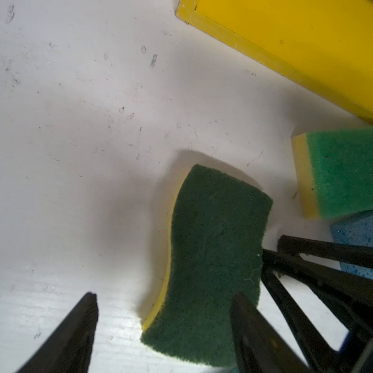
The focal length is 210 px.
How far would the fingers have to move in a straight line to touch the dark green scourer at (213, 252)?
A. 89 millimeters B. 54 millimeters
B.

